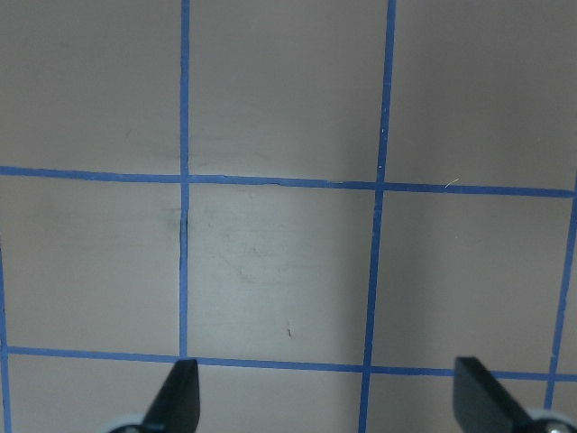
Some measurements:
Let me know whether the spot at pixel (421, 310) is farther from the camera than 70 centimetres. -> no
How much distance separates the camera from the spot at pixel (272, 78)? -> about 49.5 centimetres
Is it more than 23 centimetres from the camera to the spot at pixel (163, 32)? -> yes
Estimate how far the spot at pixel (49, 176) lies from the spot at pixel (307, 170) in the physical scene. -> about 32.1 centimetres
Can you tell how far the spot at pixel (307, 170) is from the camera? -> about 50.9 centimetres
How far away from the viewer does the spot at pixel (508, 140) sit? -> about 49.8 centimetres
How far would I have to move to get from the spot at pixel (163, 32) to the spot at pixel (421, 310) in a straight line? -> about 46.3 centimetres
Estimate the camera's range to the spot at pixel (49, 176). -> about 51.7 centimetres
